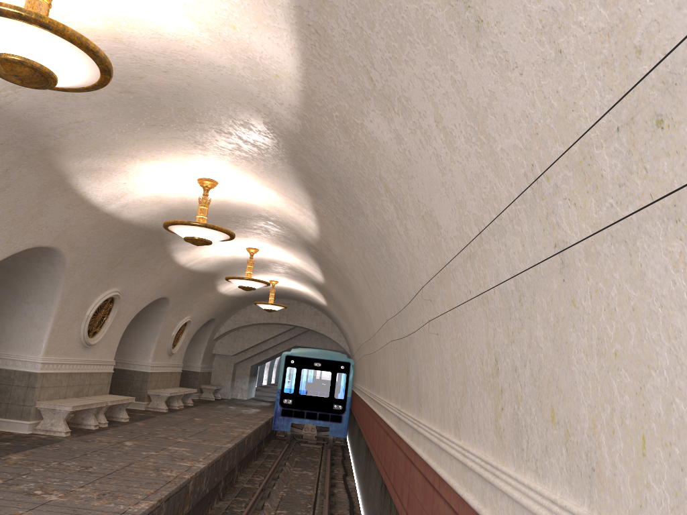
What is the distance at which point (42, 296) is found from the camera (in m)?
9.83

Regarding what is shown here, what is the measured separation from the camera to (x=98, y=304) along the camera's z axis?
1119cm

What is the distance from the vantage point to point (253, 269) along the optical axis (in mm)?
16005

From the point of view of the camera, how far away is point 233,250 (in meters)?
13.5

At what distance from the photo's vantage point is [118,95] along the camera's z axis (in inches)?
233

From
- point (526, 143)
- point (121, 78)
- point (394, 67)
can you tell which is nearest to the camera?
point (526, 143)

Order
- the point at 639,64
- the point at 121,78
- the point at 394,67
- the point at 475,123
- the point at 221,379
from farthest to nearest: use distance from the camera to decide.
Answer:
the point at 221,379, the point at 121,78, the point at 394,67, the point at 475,123, the point at 639,64

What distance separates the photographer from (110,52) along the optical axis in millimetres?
5122

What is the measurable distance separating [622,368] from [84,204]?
8.16 meters

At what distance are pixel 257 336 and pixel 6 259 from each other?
47.1 feet

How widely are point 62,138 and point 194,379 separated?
16178 mm

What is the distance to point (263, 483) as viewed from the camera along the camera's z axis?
38.9ft

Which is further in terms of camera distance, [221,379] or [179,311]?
[221,379]

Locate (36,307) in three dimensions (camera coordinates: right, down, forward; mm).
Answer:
(-5104, 831, 9894)

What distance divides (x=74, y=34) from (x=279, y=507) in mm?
10081

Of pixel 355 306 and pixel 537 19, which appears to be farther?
pixel 355 306

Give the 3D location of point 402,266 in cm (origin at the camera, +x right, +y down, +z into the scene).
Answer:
(49, 7, 489)

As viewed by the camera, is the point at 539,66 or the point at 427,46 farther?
the point at 427,46

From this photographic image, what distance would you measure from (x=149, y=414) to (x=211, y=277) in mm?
3748

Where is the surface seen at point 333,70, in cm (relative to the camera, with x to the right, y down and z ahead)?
(-6, -114, 361)

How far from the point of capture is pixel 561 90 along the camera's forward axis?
61.8 inches

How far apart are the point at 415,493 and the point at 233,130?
158 inches

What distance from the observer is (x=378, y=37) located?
2.78 meters
